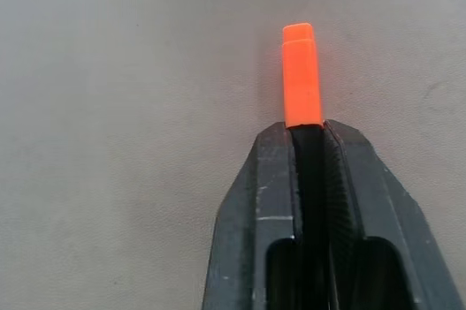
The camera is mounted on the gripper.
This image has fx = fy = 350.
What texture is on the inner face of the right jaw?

Fine ridges

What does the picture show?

A dark gripper with a bright orange, narrow object at the tips of its jaws, above a plain grey surface.

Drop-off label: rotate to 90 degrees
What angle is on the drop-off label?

90 degrees

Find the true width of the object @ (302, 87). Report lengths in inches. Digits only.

0.4

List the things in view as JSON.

["gripper jaws", "narrow orange object", "grey surface"]

